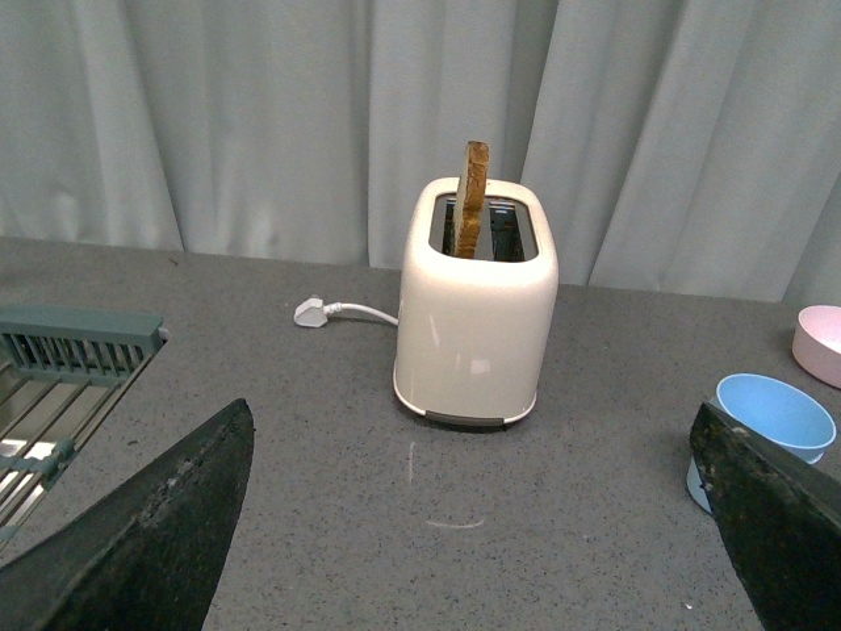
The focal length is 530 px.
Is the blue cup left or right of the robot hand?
right
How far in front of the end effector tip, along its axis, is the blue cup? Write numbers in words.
twenty-five centimetres
